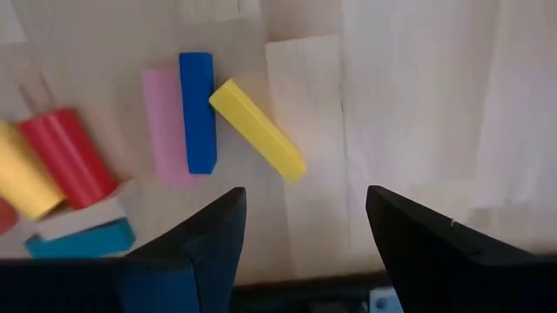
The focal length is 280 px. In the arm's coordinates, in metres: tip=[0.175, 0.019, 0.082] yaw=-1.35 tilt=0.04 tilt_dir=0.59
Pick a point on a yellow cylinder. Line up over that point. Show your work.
Yellow cylinder: pixel (24, 181)
Going straight down, the gripper lands at: (296, 151)
Offset right in the image ≈ -0.168 m
Offset up in the image ≈ -0.018 m
Image right, in the arm's axes = (cos(yaw), sin(yaw)) = (cos(-1.35), sin(-1.35)) = (0.219, -0.976)
Image up, in the arm's axes = (-sin(yaw), cos(yaw)) = (0.976, 0.219)
Move = offset right × image right + offset up × image up = -0.168 × (0.219, -0.976) + (-0.018) × (0.976, 0.219) = (-0.054, 0.160) m
Target = tip + move = (0.175, 0.019) + (-0.054, 0.160) = (0.121, 0.179) m
Distance to move = √((-0.054)² + 0.160²) = 0.169 m
Lined up already (within 0.02 m)? 0.169 ≥ 0.02, so no
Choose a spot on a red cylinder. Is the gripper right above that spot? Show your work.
Red cylinder: pixel (67, 156)
Going straight down, the gripper lands at: (296, 151)
Offset right in the image ≈ -0.139 m
Offset up in the image ≈ -0.003 m
Image right, in the arm's axes = (cos(yaw), sin(yaw)) = (cos(-1.35), sin(-1.35)) = (0.219, -0.976)
Image up, in the arm's axes = (-sin(yaw), cos(yaw)) = (0.976, 0.219)
Move = offset right × image right + offset up × image up = -0.139 × (0.219, -0.976) + (-0.003) × (0.976, 0.219) = (-0.033, 0.135) m
Target = tip + move = (0.175, 0.019) + (-0.033, 0.135) = (0.142, 0.154) m
Distance to move = √((-0.033)² + 0.135²) = 0.139 m
Lined up (within 0.02 m)? 0.139 ≥ 0.02, so no
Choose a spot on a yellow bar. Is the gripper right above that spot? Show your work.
Yellow bar: pixel (257, 129)
Going straight down, the gripper lands at: (296, 151)
Offset right in the image ≈ -0.023 m
Offset up in the image ≈ 0.014 m
Image right, in the arm's axes = (cos(yaw), sin(yaw)) = (cos(-1.35), sin(-1.35)) = (0.219, -0.976)
Image up, in the arm's axes = (-sin(yaw), cos(yaw)) = (0.976, 0.219)
Move = offset right × image right + offset up × image up = -0.023 × (0.219, -0.976) + 0.014 × (0.976, 0.219) = (0.009, 0.026) m
Target = tip + move = (0.175, 0.019) + (0.009, 0.026) = (0.184, 0.045) m
Distance to move = √(0.009² + 0.026²) = 0.028 m
Lined up (within 0.02 m)? 0.028 ≥ 0.02, so no
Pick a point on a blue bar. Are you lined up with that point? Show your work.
Blue bar: pixel (197, 110)
Going straight down, the gripper lands at: (296, 151)
Offset right in the image ≈ -0.058 m
Offset up in the image ≈ 0.024 m
Image right, in the arm's axes = (cos(yaw), sin(yaw)) = (cos(-1.35), sin(-1.35)) = (0.219, -0.976)
Image up, in the arm's axes = (-sin(yaw), cos(yaw)) = (0.976, 0.219)
Move = offset right × image right + offset up × image up = -0.058 × (0.219, -0.976) + 0.024 × (0.976, 0.219) = (0.011, 0.062) m
Target = tip + move = (0.175, 0.019) + (0.011, 0.062) = (0.186, 0.081) m
Distance to move = √(0.011² + 0.062²) = 0.063 m
Lined up (within 0.02 m)? 0.063 ≥ 0.02, so no
